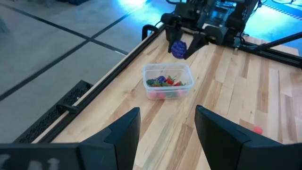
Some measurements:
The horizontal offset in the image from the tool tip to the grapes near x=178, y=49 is 0.064 m to the right.
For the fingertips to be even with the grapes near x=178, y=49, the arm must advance 0.354 m.
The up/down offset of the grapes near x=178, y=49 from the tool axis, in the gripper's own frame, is 0.007 m up.
